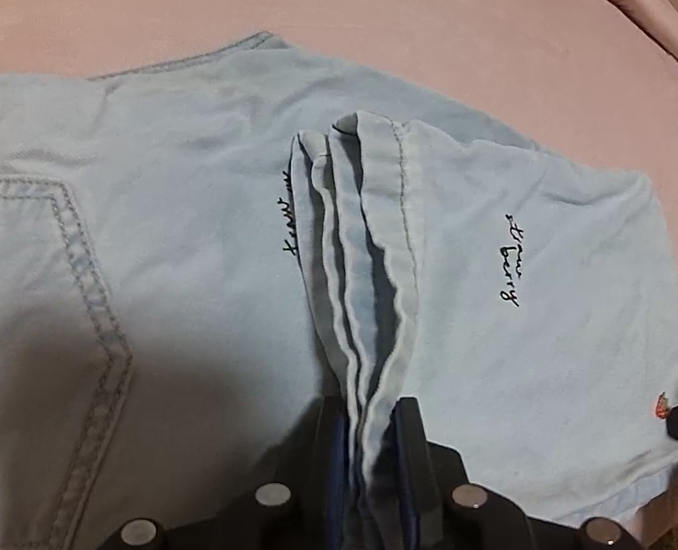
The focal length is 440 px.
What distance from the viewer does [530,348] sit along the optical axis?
0.154 metres

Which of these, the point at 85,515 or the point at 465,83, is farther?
the point at 465,83

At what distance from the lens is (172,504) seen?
96 mm

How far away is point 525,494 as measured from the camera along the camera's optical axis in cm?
13.0

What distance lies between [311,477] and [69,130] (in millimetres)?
125

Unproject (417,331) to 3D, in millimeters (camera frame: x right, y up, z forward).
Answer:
(25, -18, 136)

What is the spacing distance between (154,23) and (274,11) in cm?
6.3

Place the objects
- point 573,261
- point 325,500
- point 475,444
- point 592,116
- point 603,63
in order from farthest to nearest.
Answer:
point 603,63, point 592,116, point 573,261, point 475,444, point 325,500

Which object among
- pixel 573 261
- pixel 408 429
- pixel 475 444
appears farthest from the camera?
pixel 573 261

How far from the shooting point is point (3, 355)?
89 millimetres

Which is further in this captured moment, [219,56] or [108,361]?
[219,56]

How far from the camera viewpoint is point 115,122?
12.6 centimetres

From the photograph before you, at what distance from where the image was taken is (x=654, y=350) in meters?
0.184

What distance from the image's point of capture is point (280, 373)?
0.394 ft

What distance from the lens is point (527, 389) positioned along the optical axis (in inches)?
5.77

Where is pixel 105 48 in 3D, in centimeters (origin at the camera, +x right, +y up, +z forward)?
(-10.2, 9.8, 15.1)

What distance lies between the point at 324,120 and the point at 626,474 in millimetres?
196

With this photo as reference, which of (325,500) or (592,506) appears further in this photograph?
(592,506)

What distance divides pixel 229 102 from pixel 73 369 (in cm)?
10.2

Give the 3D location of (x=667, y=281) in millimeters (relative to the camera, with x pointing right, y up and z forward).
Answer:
(194, 0, 207)

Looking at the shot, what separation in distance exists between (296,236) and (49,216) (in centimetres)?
7.8

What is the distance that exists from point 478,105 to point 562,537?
0.709ft

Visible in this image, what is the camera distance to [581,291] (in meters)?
0.174
